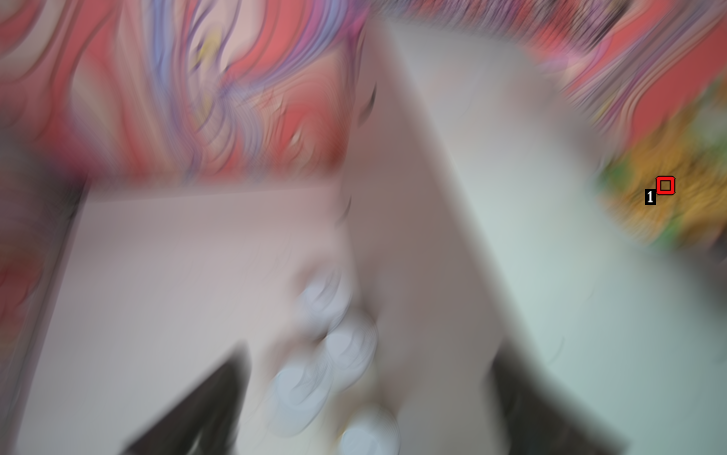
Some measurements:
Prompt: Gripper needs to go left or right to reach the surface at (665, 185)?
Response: Right.

